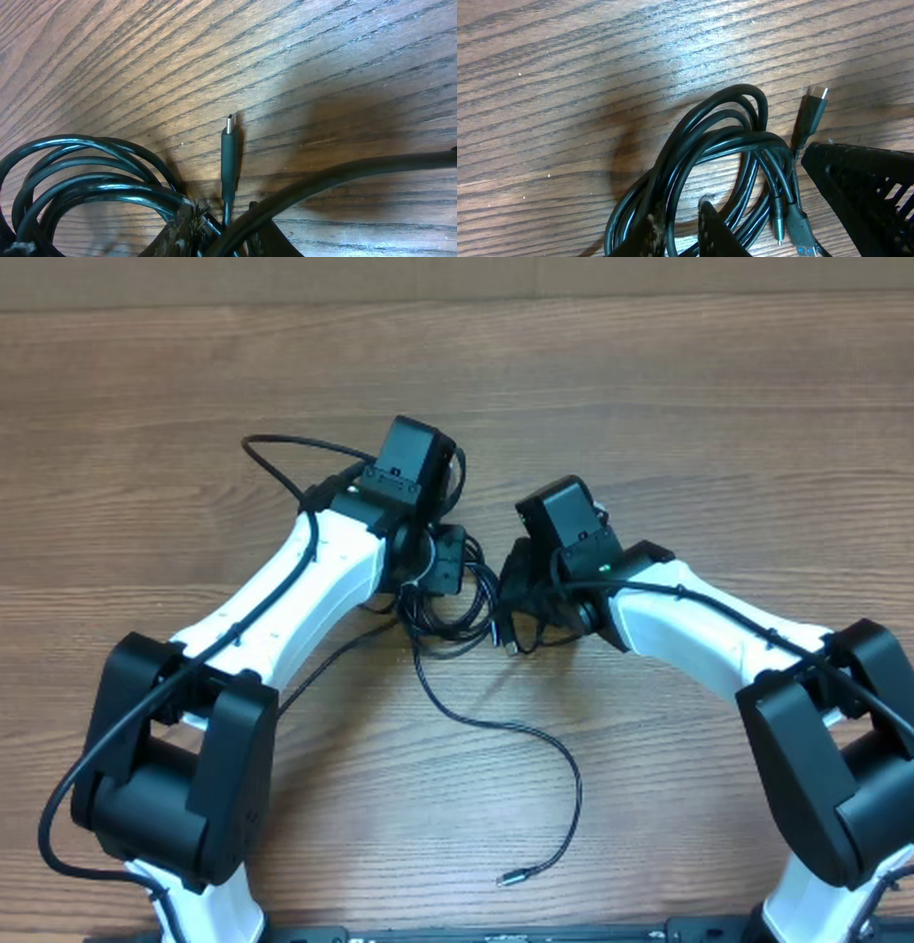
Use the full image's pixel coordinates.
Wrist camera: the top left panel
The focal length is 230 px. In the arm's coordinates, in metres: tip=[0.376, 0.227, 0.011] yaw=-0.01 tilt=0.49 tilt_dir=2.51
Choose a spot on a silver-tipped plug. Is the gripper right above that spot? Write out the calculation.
Silver-tipped plug: pixel (228, 150)
Going straight down, the gripper lands at: (242, 193)
Error right in the image: about -0.005 m
Error up in the image: about 0.022 m
Image right, in the arm's axes = (cos(yaw), sin(yaw)) = (cos(-0.01), sin(-0.01)) = (1.000, -0.010)
Image up, in the arm's axes = (-sin(yaw), cos(yaw)) = (0.010, 1.000)
Move = error right * image right + error up * image up = -0.005 * (1.000, -0.010) + 0.022 * (0.010, 1.000) = (-0.005, 0.022) m
Goal = tip + move = (0.376, 0.227) + (-0.005, 0.022) = (0.371, 0.249) m
Distance to move = sqrt((-0.005)^2 + 0.022^2) = 0.023 m
Lined up (within 0.02 m)? 0.023 >= 0.02, so no
